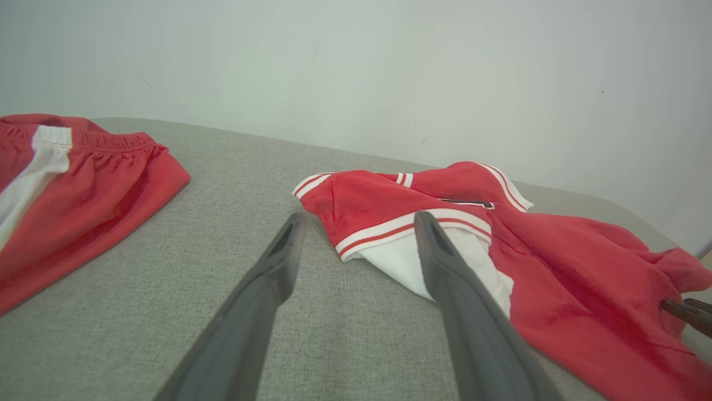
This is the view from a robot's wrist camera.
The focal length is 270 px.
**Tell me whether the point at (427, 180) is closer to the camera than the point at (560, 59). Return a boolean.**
true

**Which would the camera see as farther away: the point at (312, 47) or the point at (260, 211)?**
point at (312, 47)

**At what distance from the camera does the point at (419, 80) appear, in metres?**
0.563

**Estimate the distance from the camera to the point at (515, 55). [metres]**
0.550

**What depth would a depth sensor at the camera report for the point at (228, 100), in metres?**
0.552

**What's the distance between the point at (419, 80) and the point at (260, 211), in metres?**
0.466

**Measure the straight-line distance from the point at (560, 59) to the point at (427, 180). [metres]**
0.543

